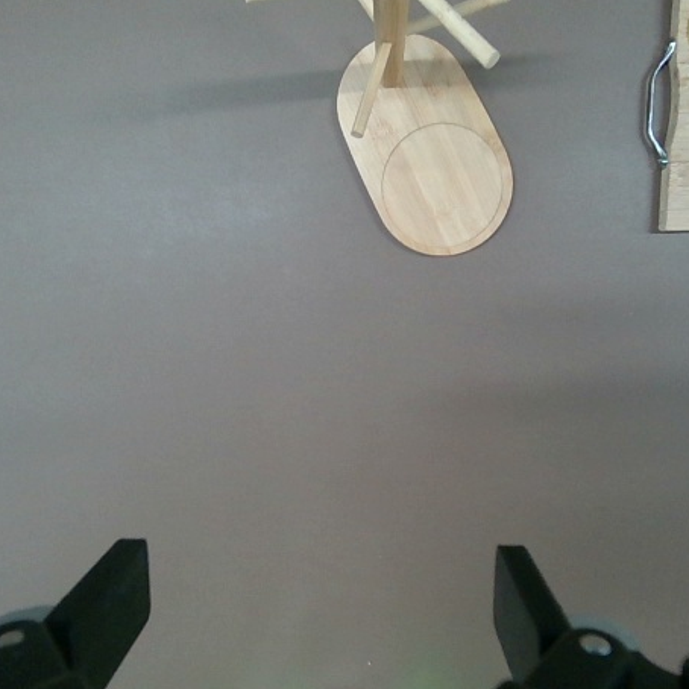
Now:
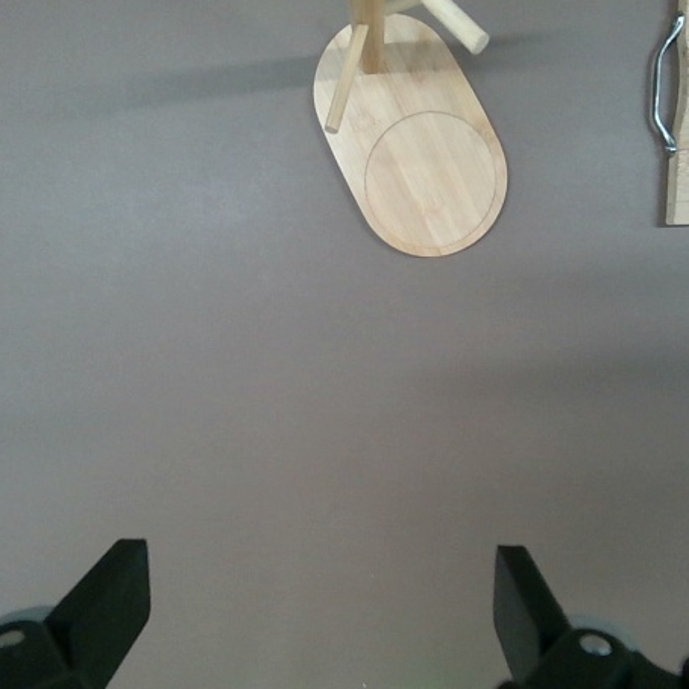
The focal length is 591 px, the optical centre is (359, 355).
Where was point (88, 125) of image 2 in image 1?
[130, 128]
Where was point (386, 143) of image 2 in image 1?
[402, 151]
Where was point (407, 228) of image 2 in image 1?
[420, 229]
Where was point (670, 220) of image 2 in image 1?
[662, 227]
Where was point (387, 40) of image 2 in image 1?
[406, 57]
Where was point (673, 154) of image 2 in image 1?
[664, 165]
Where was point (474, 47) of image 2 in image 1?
[486, 63]
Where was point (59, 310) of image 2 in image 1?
[96, 298]
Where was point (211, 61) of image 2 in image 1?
[244, 73]
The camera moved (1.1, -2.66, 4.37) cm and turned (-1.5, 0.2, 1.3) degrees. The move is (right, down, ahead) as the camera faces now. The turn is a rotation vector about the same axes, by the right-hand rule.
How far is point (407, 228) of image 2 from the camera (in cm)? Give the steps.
Same point in image 1: (420, 229)
Lens distortion: small
Corrected for the turn = (420, 229) rotated by (1.5, -0.2, -1.3) degrees = (415, 211)
Parallax in y = 211 - 228 = -17 px
Pixels from centre = 211 - 355 = -144 px
Depth = (focal length * move down - pixels from centre * move ahead) / parallax = (591 * (-2.66) - (-144) * 4.37) / (-17) = (-1572.06 - (-629.28)) / (-17) = -942.78 / (-17) = 55.5 cm
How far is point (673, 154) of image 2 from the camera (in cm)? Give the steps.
Same point in image 1: (664, 165)
Lens distortion: small
Corrected for the turn = (664, 165) rotated by (1.5, -0.2, -1.3) degrees = (660, 141)
Parallax in x = 660 - 673 = -13 px
Pixels from centre = 660 - 359 = 301 px
Depth = (focal length * move right - pixels from centre * move ahead) / parallax = (591 * 1.1 - 301 * 4.37) / (-13) = (650.1 - 1315.37) / (-13) = -665.27 / (-13) = 51.2 cm
